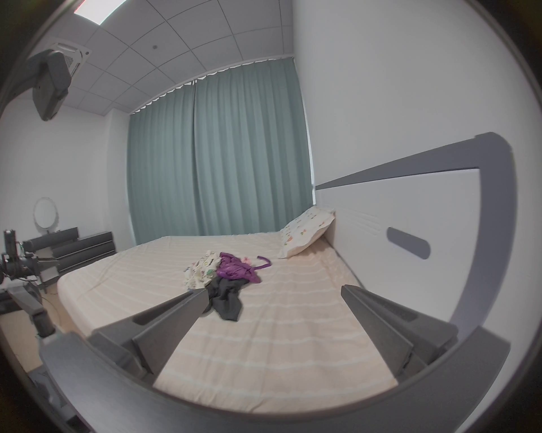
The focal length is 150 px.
Between pixel (164, 105) and pixel (400, 274), the one that lies farther from the camera is pixel (164, 105).
Judging by eye, pixel (265, 231) is 6.4 ft from the camera.
The distance of pixel (235, 132) from pixel (262, 238) is about 4.8 ft.
Pixel (235, 132) is at a depth of 5.9 ft.
